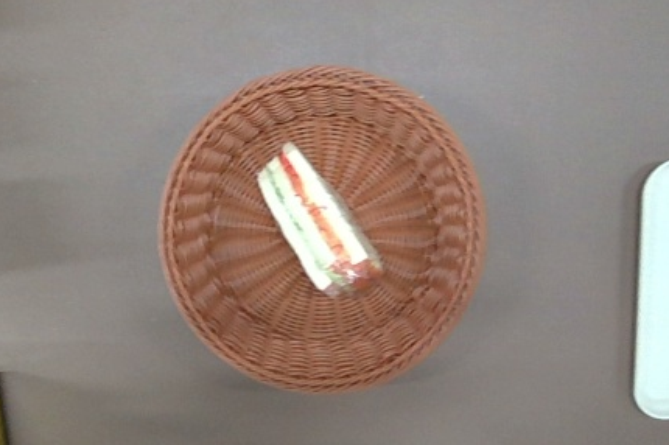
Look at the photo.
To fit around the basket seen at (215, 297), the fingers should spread 29 centimetres.
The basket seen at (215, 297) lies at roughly 59 centimetres from the camera.
